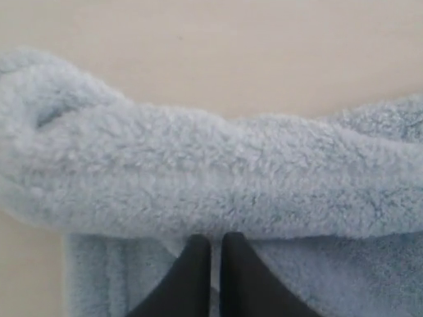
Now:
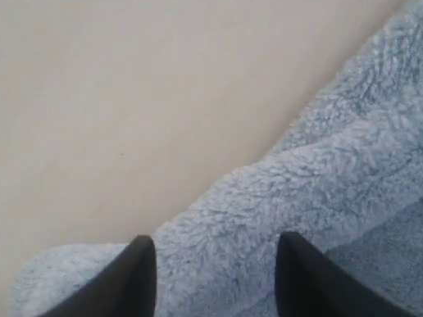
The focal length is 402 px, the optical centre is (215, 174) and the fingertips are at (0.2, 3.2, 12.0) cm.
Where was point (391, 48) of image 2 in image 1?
out of view
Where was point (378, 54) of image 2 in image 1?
out of view
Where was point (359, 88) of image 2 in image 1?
[415, 116]
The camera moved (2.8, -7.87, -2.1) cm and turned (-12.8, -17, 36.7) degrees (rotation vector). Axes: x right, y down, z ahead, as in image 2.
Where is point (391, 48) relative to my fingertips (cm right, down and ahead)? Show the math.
Same point in image 1: out of view, so can't triangulate
Depth ≈ 13.5 cm
Right of the camera = (x - centre x) × depth / focal length = (391 - 215) × 13.5 / 402 = 5.9 cm
Down from the camera = (y - centre y) × depth / focal length = (48 - 174) × 13.5 / 402 = -4.2 cm
From the fingertips = (right, down, depth) - fingertips = (5.9, -4.2, 13.5) - (0.2, 3.2, 12.0) = (5.7, -7.4, 1.5) cm
Between the fingers? no
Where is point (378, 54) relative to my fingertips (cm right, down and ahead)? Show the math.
Same point in image 1: out of view, so can't triangulate
Depth ≈ 13.7 cm
Right of the camera = (x - centre x) × depth / focal length = (378 - 215) × 13.7 / 402 = 5.6 cm
Down from the camera = (y - centre y) × depth / focal length = (54 - 174) × 13.7 / 402 = -4.1 cm
From the fingertips = (right, down, depth) - fingertips = (5.6, -4.1, 13.7) - (0.2, 3.2, 12.0) = (5.4, -7.3, 1.7) cm
Between the fingers? no
